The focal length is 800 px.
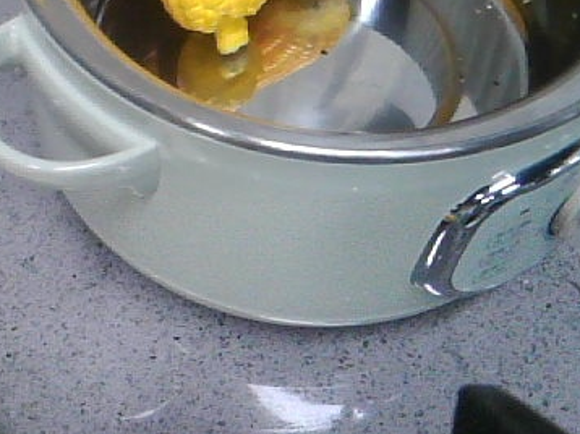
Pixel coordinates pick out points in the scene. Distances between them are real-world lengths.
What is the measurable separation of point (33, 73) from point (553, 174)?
166mm

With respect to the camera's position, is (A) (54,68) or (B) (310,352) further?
(B) (310,352)

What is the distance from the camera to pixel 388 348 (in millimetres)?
346

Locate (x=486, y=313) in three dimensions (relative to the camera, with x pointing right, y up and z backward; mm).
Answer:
(85, -42, -360)

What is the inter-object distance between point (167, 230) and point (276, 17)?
13.3 centimetres

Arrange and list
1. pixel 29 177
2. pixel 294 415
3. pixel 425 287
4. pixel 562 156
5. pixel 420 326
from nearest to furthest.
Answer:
pixel 29 177 < pixel 562 156 < pixel 425 287 < pixel 294 415 < pixel 420 326

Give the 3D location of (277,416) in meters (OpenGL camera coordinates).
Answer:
(-0.005, -0.082, -0.326)

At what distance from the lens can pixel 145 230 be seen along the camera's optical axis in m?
0.289

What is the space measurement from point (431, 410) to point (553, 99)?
0.468 ft

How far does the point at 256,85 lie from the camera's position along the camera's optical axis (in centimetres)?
36.7

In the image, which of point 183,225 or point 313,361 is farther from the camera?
point 313,361

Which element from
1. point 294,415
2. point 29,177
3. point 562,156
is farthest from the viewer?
point 294,415

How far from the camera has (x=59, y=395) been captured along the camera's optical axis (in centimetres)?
32.0

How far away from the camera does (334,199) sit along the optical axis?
0.807 feet

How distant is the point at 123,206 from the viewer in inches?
11.15

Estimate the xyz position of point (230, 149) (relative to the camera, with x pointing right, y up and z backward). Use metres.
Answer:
(-0.017, 0.020, -0.233)

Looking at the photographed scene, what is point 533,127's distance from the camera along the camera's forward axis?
243mm

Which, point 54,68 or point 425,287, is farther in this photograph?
point 425,287

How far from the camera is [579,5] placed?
0.327m

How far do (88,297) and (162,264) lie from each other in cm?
6.0

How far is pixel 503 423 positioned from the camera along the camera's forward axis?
107 mm

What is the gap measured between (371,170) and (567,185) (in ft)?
0.237
